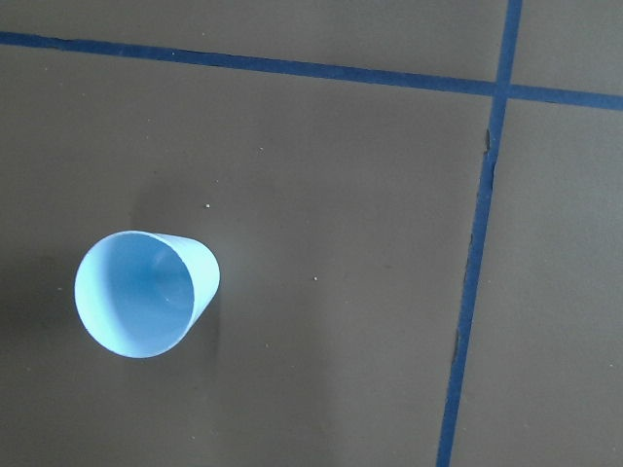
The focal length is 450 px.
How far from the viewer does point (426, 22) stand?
1.067 ft

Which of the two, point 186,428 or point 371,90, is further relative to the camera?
point 186,428

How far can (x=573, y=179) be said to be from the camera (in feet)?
1.060

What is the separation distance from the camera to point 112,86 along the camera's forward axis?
350 mm

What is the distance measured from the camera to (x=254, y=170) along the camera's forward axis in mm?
344

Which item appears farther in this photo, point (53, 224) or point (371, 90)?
point (53, 224)

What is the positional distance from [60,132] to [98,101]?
0.040 m

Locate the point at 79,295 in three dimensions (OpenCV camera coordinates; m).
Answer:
(-0.143, 0.039, 0.276)

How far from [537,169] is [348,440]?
24.9 centimetres

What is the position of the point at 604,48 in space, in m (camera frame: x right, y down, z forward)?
(0.205, -0.130, 0.315)

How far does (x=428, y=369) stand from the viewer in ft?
1.120

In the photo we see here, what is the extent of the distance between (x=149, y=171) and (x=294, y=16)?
162 millimetres

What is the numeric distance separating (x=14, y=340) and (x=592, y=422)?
1.505 ft

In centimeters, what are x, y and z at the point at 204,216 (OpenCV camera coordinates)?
(-8.4, -1.2, 35.0)

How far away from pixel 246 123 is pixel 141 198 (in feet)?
0.335

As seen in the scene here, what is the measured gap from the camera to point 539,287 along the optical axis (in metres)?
0.330

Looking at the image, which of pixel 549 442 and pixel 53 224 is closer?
pixel 549 442

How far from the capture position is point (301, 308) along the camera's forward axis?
0.347 meters

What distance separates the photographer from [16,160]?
36.0 centimetres

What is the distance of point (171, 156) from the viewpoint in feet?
1.145

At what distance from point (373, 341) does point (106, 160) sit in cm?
25.2
